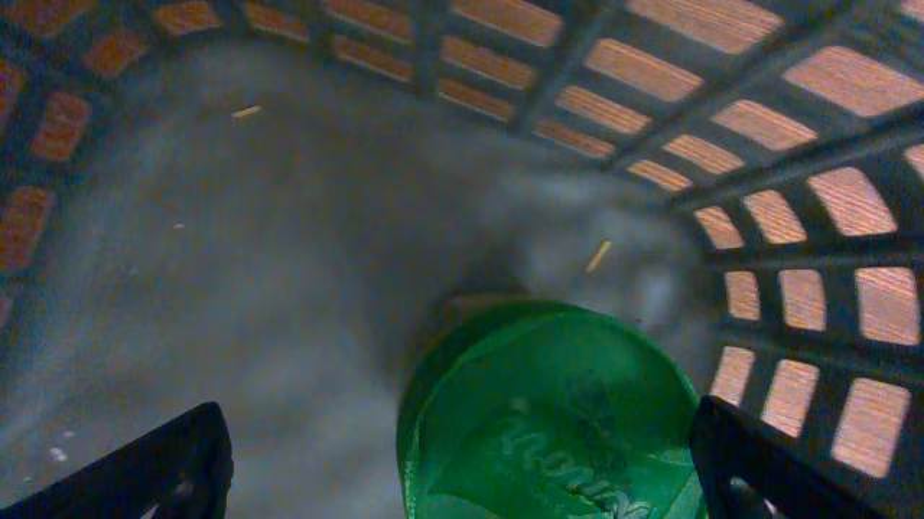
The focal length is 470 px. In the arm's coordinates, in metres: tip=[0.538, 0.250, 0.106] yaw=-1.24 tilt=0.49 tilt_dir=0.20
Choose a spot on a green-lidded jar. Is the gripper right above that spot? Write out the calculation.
Green-lidded jar: pixel (550, 402)
Going straight down, the gripper lands at: (459, 426)
Error right in the image ≈ 0.018 m
Error up in the image ≈ 0.006 m
Image right, in the arm's axes = (cos(yaw), sin(yaw)) = (cos(-1.24), sin(-1.24)) = (0.325, -0.946)
Image up, in the arm's axes = (-sin(yaw), cos(yaw)) = (0.946, 0.325)
Move = error right · image right + error up · image up = 0.018 · (0.325, -0.946) + 0.006 · (0.946, 0.325) = (0.012, -0.015) m
New position = tip + move = (0.538, 0.250) + (0.012, -0.015) = (0.550, 0.235) m
Length of the move = √(0.012² + (-0.015)²) = 0.019 m
Lined up (within 0.02 m)? 0.019 < 0.02, so yes
